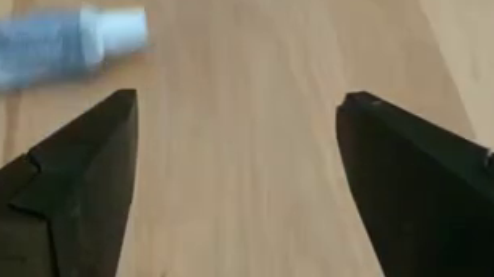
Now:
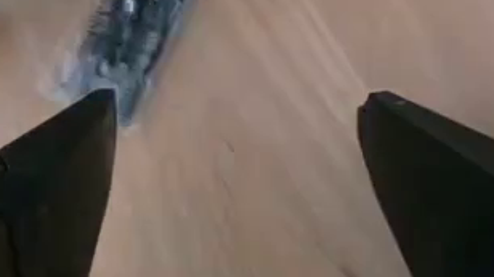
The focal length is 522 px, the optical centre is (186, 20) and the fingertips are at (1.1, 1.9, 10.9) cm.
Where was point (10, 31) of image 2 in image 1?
[149, 65]
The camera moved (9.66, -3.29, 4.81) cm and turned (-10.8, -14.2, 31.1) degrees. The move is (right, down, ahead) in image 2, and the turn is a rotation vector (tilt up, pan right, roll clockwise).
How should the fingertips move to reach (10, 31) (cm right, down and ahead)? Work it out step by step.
In image 1: (149, 65)
Lens distortion: small
Without the rotation = (149, 65) rotated by (10.8, 14.2, -31.1) degrees = (276, -52)
Parallax in x = 276 − 10 = 266 px
Pixels from centre = 276 − 186 = 90 px
Depth = (focal length × move right − pixels from centre × move ahead) ÷ parallax = (522 × 9.66 − 90 × 4.81) ÷ 266 = (5042.52 − 432.9) ÷ 266 = 4609.62 ÷ 266 = 17.3 cm
Right of the camera = (x − centre x) × depth ÷ focal length = (10 − 186) × 17.3 ÷ 522 = -5.8 cm
Down from the camera = (y − centre y) × depth ÷ focal length = (31 − 20) × 17.3 ÷ 522 = 0.4 cm
Offset = (right, down, depth) − fingertips = (-5.8, 0.4, 17.3) − (1.1, 1.9, 10.9) = (-6.9, -1.5, 6.4) cm
Between the fingers? no
